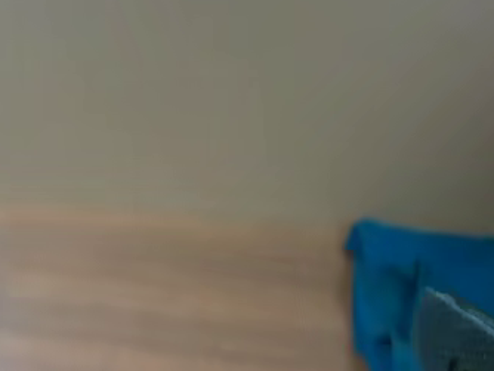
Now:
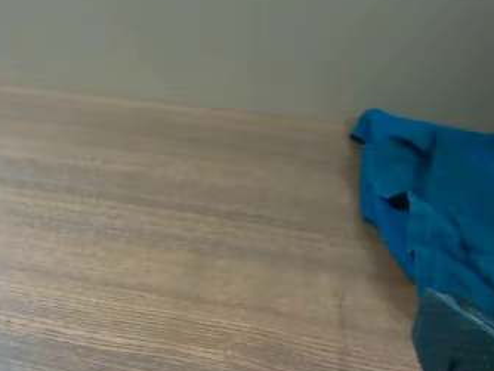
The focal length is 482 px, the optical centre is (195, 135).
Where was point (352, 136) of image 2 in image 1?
[345, 250]
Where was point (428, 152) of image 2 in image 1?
[413, 281]
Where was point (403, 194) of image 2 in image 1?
[387, 335]
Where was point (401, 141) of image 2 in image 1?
[387, 266]
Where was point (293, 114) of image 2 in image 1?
[290, 223]
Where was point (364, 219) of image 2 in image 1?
[355, 350]
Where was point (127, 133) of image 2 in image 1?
[136, 260]
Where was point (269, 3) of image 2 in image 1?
[259, 131]
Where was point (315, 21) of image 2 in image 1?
[303, 144]
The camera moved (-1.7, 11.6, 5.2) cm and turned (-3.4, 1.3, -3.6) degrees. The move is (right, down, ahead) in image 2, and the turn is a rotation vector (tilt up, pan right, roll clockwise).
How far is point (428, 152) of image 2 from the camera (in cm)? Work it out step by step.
Same point in image 1: (413, 281)
Lens distortion: small
Without the rotation = (413, 281) rotated by (3.4, -1.3, 3.6) degrees = (388, 262)
Shift in y = 262 - 152 = 110 px
Pixels from centre = 262 - 135 = 127 px
Depth = (focal length * move down - pixels from centre * move ahead) / shift = (482 * 11.6 - 127 * 5.2) / 110 = (5591.2 - 660.4) / 110 = 4930.8 / 110 = 44.8 cm
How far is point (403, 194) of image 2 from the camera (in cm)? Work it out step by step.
Same point in image 1: (387, 335)
Lens distortion: small
Without the rotation = (387, 335) rotated by (3.4, -1.3, 3.6) degrees = (359, 312)
Shift in y = 312 - 194 = 118 px
Pixels from centre = 312 - 135 = 177 px
Depth = (focal length * move down - pixels from centre * move ahead) / shift = (482 * 11.6 - 177 * 5.2) / 118 = (5591.2 - 920.4) / 118 = 4670.8 / 118 = 39.6 cm
